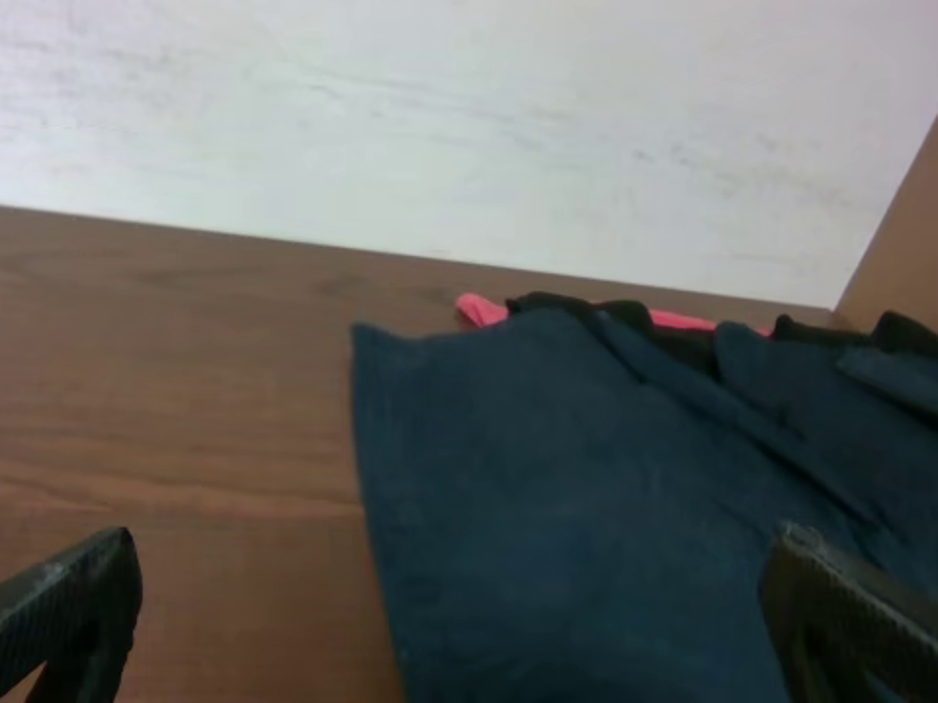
Is the navy fabric at pixel (589,477) left or right of the gripper, and by how much?
(a) 79 mm to the right
(b) 79 mm to the left
(a)
How far in front of the end effector tip, along its axis, is the navy fabric at pixel (589,477)?
(a) 423 mm
(b) 223 mm
(c) 118 mm
(d) 801 mm
(b)
